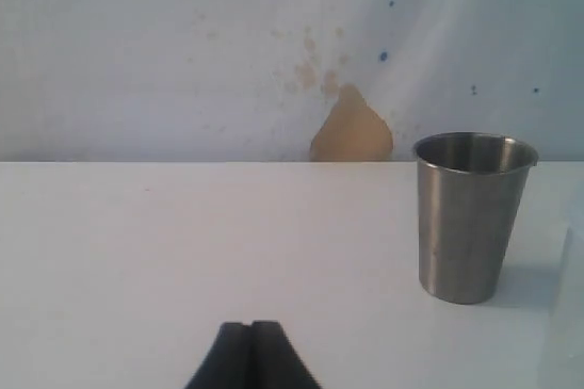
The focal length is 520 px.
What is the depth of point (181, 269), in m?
0.50
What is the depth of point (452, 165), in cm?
45.6
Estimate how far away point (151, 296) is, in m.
0.46
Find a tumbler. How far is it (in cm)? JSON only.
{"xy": [470, 214], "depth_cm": 39.1}
